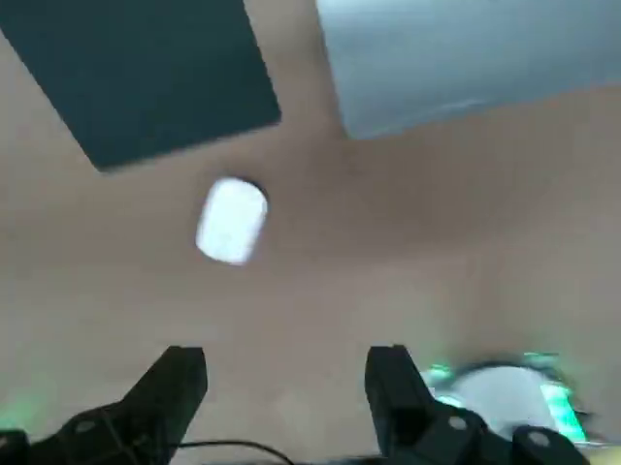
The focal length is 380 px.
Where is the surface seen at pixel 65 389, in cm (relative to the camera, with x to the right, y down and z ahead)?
(-43.6, 27.1, 65.4)

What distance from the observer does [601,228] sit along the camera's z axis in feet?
1.380

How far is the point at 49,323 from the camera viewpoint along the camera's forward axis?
0.550 m

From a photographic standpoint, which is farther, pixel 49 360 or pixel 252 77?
pixel 49 360

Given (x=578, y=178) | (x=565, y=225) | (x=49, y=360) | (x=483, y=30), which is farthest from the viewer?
(x=49, y=360)

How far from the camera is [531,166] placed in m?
0.380

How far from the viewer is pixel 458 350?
1.817ft

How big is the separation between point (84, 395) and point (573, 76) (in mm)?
835

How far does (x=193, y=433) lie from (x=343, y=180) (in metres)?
0.622

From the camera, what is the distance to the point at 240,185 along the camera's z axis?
0.386m

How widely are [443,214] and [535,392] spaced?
0.333 meters

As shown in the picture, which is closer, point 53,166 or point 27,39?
point 27,39

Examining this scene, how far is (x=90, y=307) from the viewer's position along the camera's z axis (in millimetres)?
527

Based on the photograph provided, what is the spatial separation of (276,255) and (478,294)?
0.267m

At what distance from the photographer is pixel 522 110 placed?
1.141ft

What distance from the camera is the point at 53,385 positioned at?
2.124 ft

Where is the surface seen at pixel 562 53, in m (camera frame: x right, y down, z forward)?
(0.209, -0.154, 0.312)

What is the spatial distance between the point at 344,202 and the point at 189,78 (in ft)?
0.645

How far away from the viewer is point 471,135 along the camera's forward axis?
36.4cm

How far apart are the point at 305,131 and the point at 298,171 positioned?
45 millimetres

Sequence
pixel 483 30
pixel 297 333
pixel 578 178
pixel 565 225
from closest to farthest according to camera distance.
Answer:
pixel 483 30, pixel 578 178, pixel 565 225, pixel 297 333

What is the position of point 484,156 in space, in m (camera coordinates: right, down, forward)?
(0.172, -0.081, 0.376)

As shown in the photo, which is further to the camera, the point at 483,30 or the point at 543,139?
the point at 543,139
